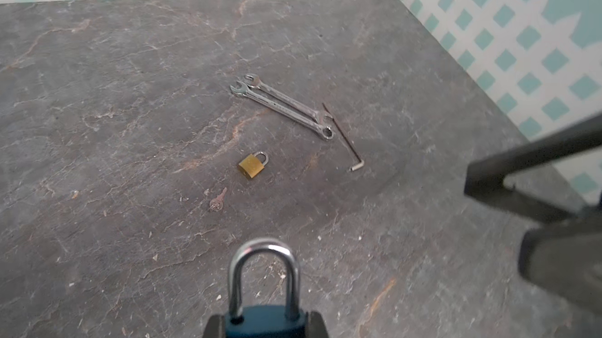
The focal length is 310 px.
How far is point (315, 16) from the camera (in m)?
0.615
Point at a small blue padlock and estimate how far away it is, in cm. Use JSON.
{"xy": [264, 327], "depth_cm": 8.5}
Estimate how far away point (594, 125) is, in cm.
12.8
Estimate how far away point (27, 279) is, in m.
0.284
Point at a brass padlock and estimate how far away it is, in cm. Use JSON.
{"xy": [249, 165], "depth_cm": 38.6}
